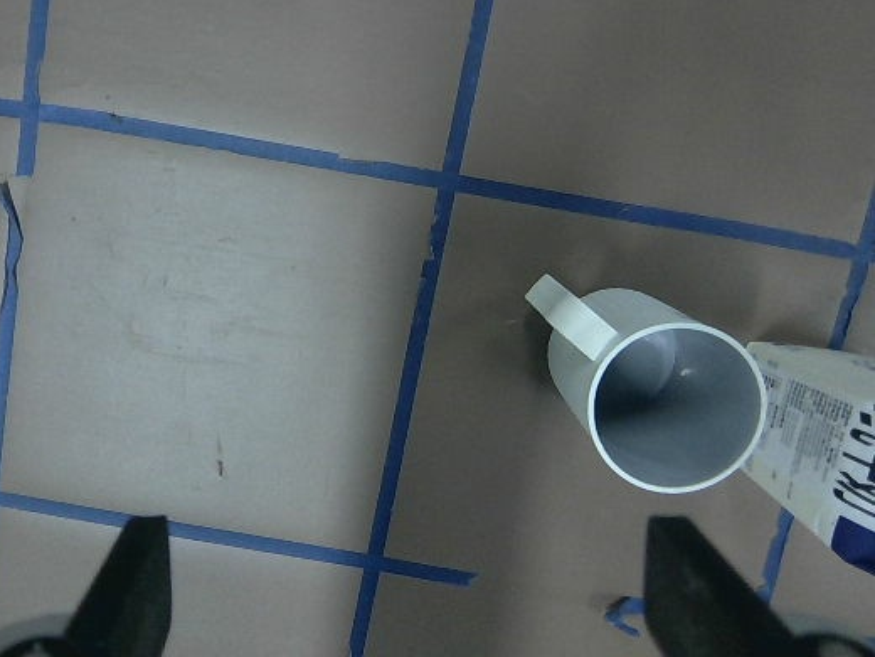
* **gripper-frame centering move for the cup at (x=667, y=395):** Right 0.173 meters / down 0.055 meters.
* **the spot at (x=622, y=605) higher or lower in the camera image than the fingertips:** Lower.
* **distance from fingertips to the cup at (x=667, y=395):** 0.338 meters.
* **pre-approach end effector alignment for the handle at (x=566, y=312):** Right 0.094 meters / up 0.006 meters.
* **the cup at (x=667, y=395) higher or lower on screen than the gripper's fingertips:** Higher.
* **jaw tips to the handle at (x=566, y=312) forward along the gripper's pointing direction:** 0.218 meters.
